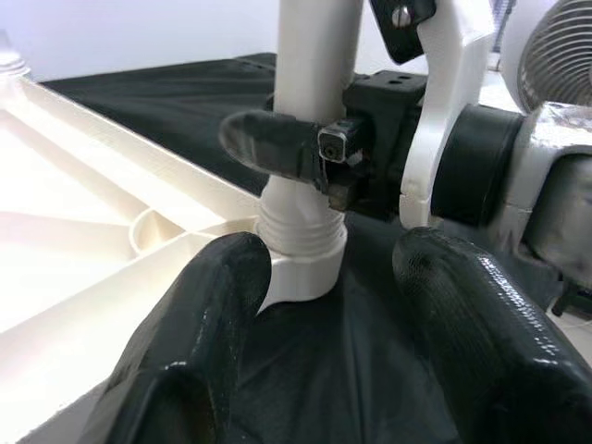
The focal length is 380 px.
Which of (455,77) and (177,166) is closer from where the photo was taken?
(455,77)

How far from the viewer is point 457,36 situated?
0.108 metres

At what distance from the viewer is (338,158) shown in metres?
0.134

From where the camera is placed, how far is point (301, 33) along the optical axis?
0.483 ft

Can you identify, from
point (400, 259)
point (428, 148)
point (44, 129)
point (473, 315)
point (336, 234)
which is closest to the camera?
point (473, 315)

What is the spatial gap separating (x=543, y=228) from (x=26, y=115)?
439mm

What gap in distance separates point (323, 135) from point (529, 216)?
0.239 feet

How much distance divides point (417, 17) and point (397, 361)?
0.158m

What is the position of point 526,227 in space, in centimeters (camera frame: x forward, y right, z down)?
(12.3, 7.5, 0.2)

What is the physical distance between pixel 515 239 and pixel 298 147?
8.4cm

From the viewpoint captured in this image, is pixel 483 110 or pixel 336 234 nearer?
pixel 483 110

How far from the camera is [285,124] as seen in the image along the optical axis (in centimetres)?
15.3

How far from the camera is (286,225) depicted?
0.638 feet

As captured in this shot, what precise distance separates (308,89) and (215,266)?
0.343ft

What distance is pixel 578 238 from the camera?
4.35 inches

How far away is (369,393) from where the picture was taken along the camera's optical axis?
0.181 meters

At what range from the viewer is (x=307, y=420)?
16.8 cm

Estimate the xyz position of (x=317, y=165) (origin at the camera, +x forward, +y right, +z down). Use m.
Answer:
(0.144, 0.007, -0.021)

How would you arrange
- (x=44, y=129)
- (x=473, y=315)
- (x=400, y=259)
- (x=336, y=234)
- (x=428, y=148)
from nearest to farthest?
(x=473, y=315)
(x=400, y=259)
(x=428, y=148)
(x=336, y=234)
(x=44, y=129)

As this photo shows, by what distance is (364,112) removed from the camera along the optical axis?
14.1cm

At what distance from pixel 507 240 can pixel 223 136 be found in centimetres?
12.7

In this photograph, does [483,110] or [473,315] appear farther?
[483,110]

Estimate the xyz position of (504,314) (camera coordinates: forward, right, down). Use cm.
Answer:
(6.0, 3.3, 1.5)
